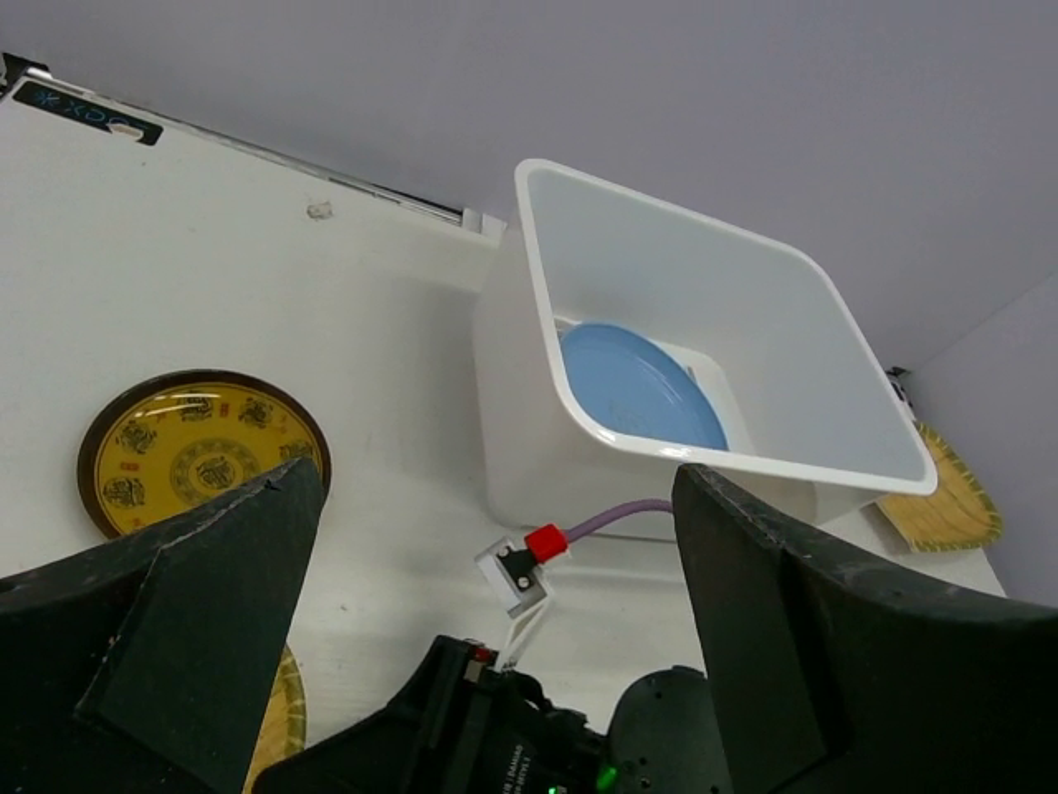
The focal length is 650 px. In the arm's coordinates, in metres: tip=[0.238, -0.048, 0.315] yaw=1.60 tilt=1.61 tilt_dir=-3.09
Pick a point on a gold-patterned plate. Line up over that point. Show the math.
Gold-patterned plate: at (185, 437)
Where the gripper would land: (267, 760)
Offset right in the picture ≈ -0.104 m
Offset up in the picture ≈ 0.184 m
Picture right, in the arm's axes = (cos(yaw), sin(yaw)) = (cos(1.60), sin(1.60)) = (-0.029, 1.000)
Picture up, in the arm's axes = (-sin(yaw), cos(yaw)) = (-1.000, -0.029)
Move = offset right * picture right + offset up * picture up = -0.104 * (-0.029, 1.000) + 0.184 * (-1.000, -0.029) = (-0.181, -0.109) m
New position = tip + move = (0.238, -0.048) + (-0.181, -0.109) = (0.057, -0.157) m
Length of the move = sqrt((-0.181)^2 + (-0.109)^2) = 0.211 m
Already lined up (within 0.02 m)? 0.211 >= 0.02, so no
